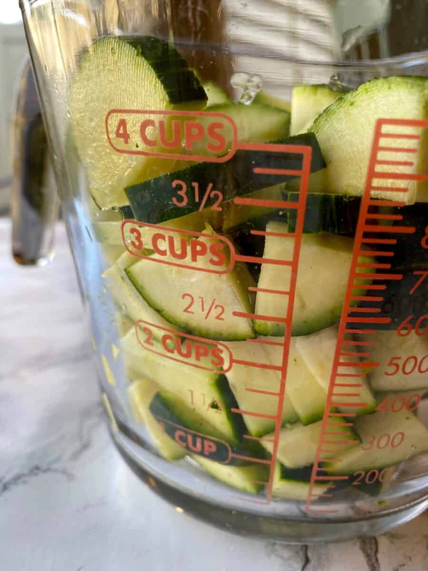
Input: What's the end-to-end length of the zucchini slice with green skin near (216,182)?
A) 8.6 centimeters
B) 4.5 centimeters
C) 2.4 centimeters
Output: B
Input: what is distance of the measuring cup handle to the camera
A) 28.5 centimeters
B) 6.0 centimeters
C) 13.0 centimeters
Output: A
Input: The zucchini slice with green skin near (216,182) — how wide is it in reality?
A) 3.2 centimeters
B) 1.5 centimeters
Output: B
